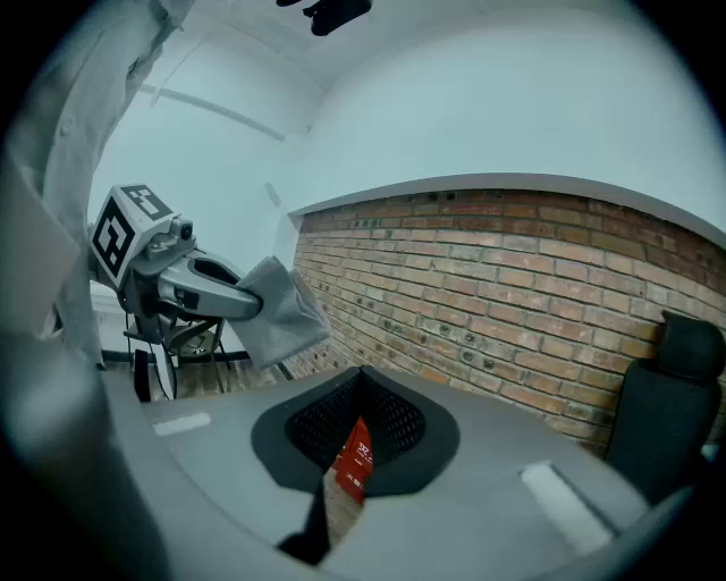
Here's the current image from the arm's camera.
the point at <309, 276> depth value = 1.251 metres
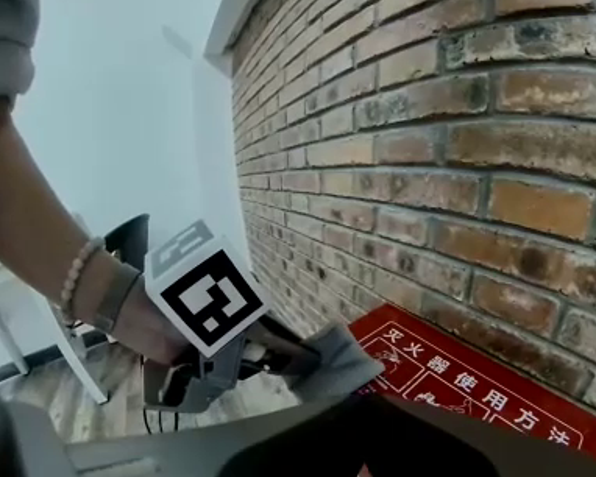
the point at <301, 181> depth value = 0.629 metres
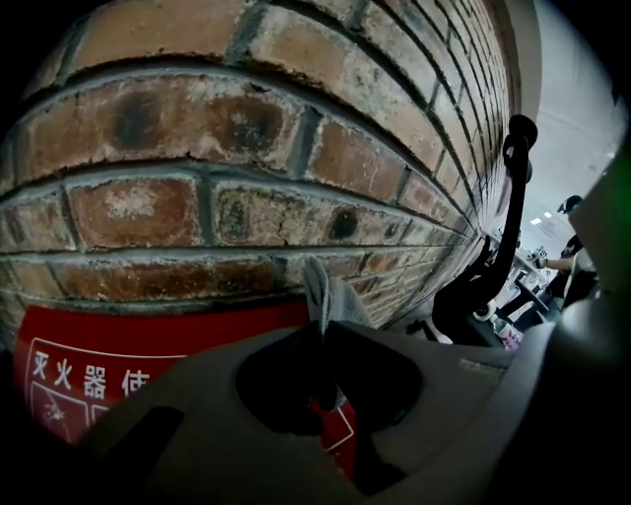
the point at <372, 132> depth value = 0.099 metres
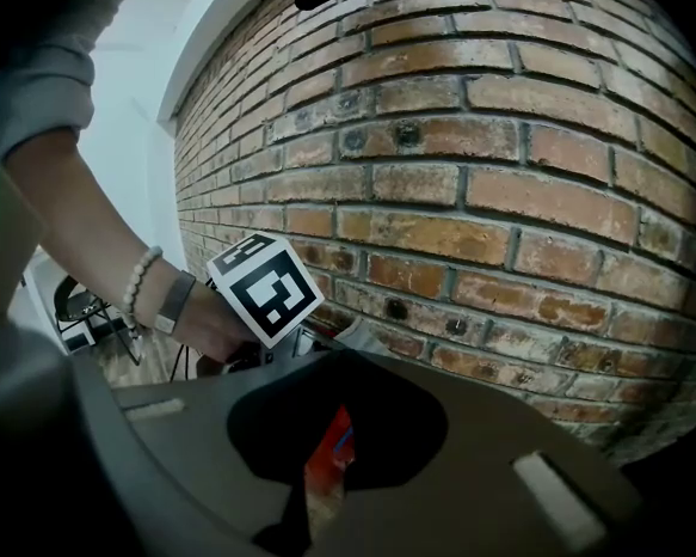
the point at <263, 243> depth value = 0.142 metres
